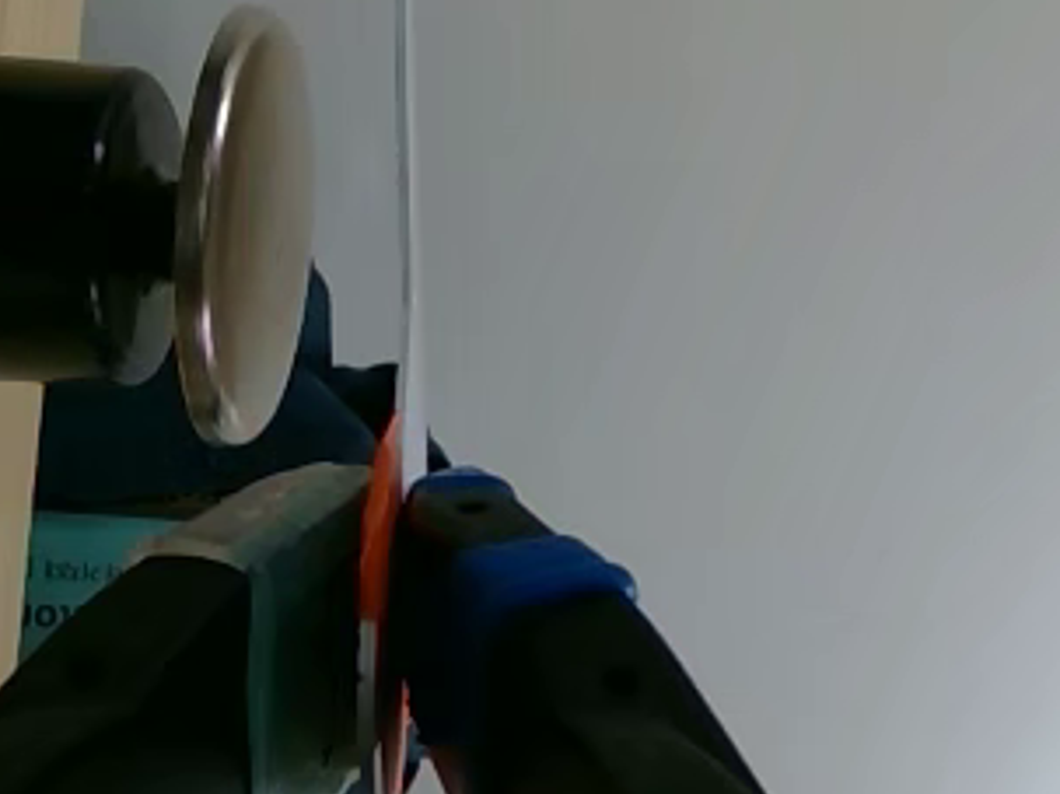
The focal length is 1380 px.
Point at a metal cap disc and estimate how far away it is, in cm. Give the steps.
Position in the image: (246, 218)
Opposite edges: (244, 8), (244, 442)
Size in pixels = 442 − 8 = 434 px
True size ≈ 4.7 cm
Depth = focal length × true size / size in pixels = 1380 × 4.7 / 434 = 14.9 cm
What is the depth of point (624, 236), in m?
1.002
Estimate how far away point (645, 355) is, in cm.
105.1
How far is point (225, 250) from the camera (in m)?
0.143
